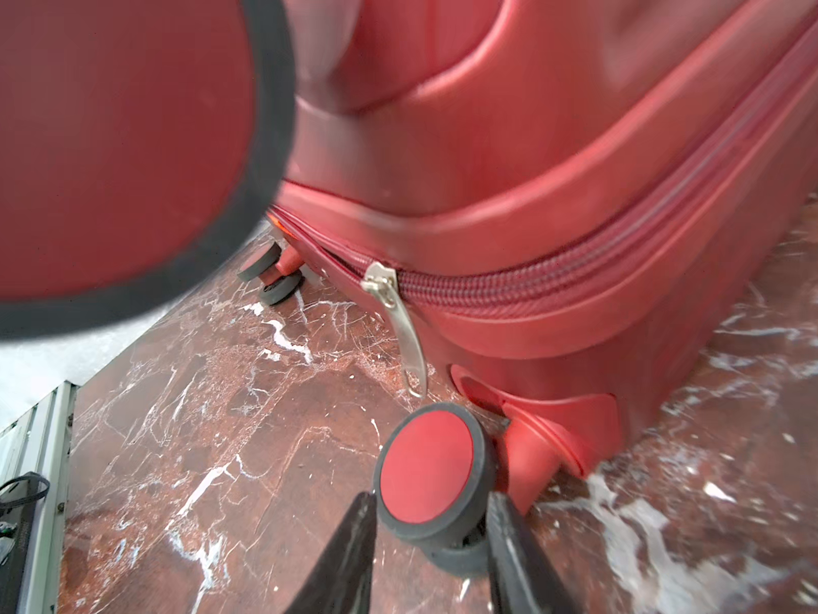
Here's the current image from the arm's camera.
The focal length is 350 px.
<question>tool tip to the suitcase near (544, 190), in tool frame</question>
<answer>0.9 inches to the right, then 3.0 inches up, then 0.3 inches forward.</answer>
